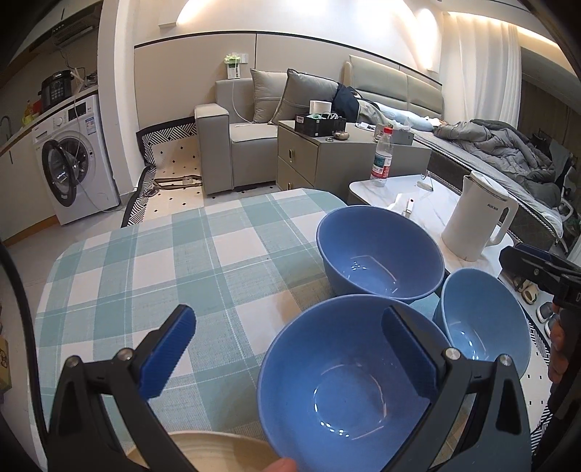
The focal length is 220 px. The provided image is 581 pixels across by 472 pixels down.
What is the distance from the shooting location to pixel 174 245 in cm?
35.1

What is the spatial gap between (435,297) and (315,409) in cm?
25.2

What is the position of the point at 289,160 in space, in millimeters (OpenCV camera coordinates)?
(4, -375, 987)

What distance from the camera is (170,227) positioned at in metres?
0.389

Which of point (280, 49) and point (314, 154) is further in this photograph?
point (280, 49)

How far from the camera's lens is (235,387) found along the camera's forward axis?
19.2 cm

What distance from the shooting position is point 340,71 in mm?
1706

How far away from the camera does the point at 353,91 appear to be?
1423 millimetres

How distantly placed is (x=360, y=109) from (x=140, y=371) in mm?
1701

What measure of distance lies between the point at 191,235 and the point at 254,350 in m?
0.241

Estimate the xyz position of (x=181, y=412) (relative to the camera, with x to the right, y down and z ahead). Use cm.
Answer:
(-11.2, 17.8, 16.0)

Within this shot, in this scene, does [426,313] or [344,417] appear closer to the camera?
[344,417]

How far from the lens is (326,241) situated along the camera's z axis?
27.7 cm

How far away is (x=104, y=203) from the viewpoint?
115.1 centimetres

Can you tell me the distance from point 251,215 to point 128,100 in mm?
1594

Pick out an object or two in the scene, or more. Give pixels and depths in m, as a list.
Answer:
- desk [152, 261]: 0.320 m

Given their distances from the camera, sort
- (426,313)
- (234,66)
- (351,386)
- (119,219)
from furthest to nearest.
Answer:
(234,66), (119,219), (426,313), (351,386)

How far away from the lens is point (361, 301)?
0.615ft
